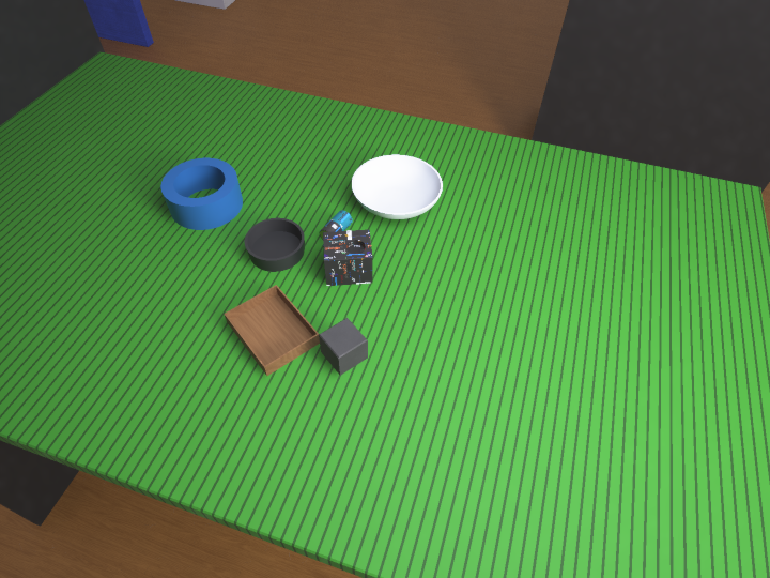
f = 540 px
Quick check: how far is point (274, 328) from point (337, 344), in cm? ~10.8 cm
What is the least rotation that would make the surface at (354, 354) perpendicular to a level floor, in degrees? ~1 degree
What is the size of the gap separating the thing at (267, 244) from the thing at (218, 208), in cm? ~5.8 cm
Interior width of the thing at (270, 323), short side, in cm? ~7.5 cm
